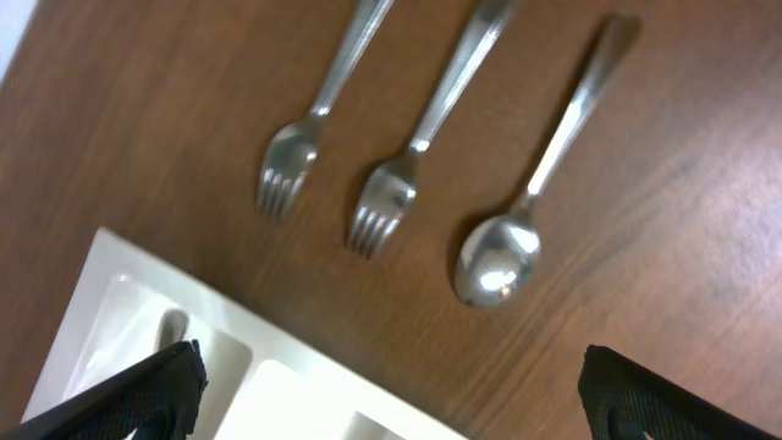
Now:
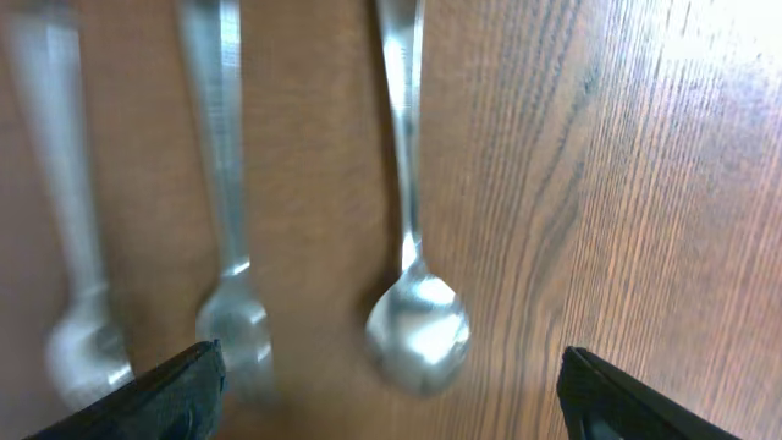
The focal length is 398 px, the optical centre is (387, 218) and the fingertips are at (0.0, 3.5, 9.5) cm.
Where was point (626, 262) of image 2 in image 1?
[647, 288]
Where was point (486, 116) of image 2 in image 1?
[615, 151]
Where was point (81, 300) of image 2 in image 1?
[308, 113]
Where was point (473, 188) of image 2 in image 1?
[583, 189]
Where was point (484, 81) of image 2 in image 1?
[626, 131]
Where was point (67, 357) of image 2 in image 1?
[275, 144]
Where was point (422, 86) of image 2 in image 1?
[589, 113]
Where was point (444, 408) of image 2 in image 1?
[477, 321]
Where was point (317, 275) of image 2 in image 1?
[456, 187]
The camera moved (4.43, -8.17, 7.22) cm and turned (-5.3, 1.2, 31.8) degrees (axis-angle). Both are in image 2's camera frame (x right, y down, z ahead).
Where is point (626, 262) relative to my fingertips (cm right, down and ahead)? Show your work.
Match in image 1: (647, 288)
Lens distortion: small
Without the rotation = (647, 288) rotated by (5.3, -1.2, -31.8) degrees = (625, 108)
Shift in y = 108 - 262 = -154 px
Pixels from centre = 108 - 218 = -110 px
Depth = (focal length * move down - pixels from centre * move ahead) / shift = (398 * (-8.17) - (-110) * 7.22) / (-154) = (-3251.66 - (-794.2)) / (-154) = -2457.46 / (-154) = 16.0 cm
Right of the camera = (x - centre x) * depth / focal length = (626 - 387) * 16.0 / 398 = 9.6 cm
Down from the camera = (y - centre y) * depth / focal length = (262 - 218) * 16.0 / 398 = 1.8 cm
Offset = (right, down, depth) - fingertips = (9.6, 1.8, 16.0) - (0.0, 3.5, 9.5) = (9.6, -1.7, 6.5) cm
Between the fingers? no
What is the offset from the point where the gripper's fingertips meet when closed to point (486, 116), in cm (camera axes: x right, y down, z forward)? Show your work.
Match in image 1: (615, 151)
Lens distortion: small
Without the rotation = (615, 151) rotated by (5.3, -1.2, -31.8) degrees = (531, 4)
Shift in y = 4 - 116 = -112 px
Pixels from centre = 4 - 218 = -214 px
Depth = (focal length * move down - pixels from centre * move ahead) / shift = (398 * (-8.17) - (-214) * 7.22) / (-112) = (-3251.66 - (-1545.08)) / (-112) = -1706.58 / (-112) = 15.2 cm
Right of the camera = (x - centre x) * depth / focal length = (486 - 387) * 15.2 / 398 = 3.8 cm
Down from the camera = (y - centre y) * depth / focal length = (116 - 218) * 15.2 / 398 = -3.9 cm
Offset = (right, down, depth) - fingertips = (3.8, -3.9, 15.2) - (0.0, 3.5, 9.5) = (3.8, -7.4, 5.7) cm
Between the fingers? no
